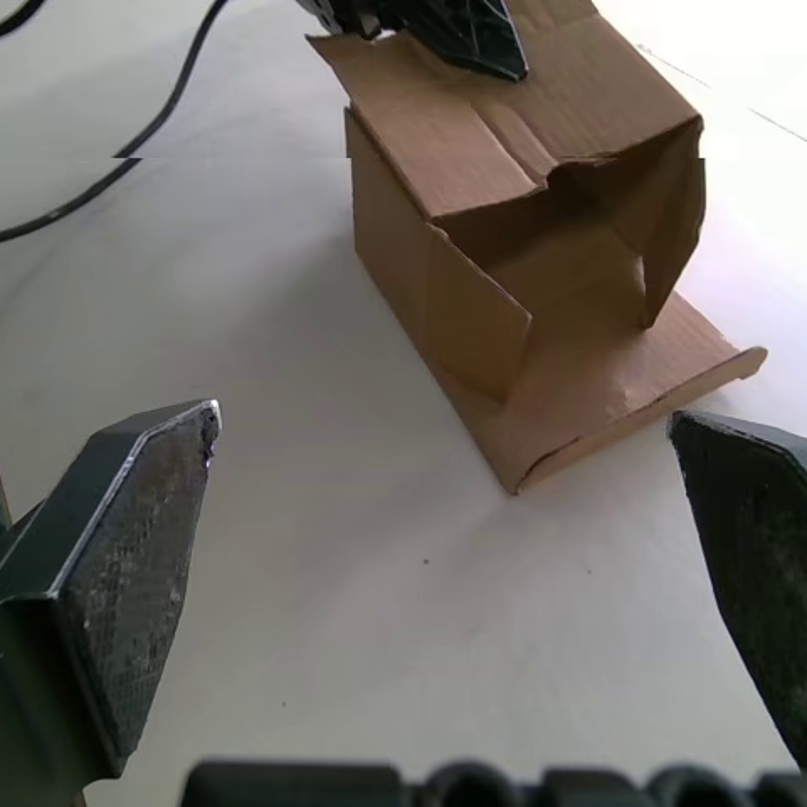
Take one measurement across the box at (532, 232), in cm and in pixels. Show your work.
Actual size ≈ 12.0 cm
Endpoints: (373, 277), (703, 184)
Size in the image = √((703 - 373)² + (277 - 184)²) = 343 px
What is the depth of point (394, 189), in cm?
21.0
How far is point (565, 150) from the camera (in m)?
0.205
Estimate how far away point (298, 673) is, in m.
0.181
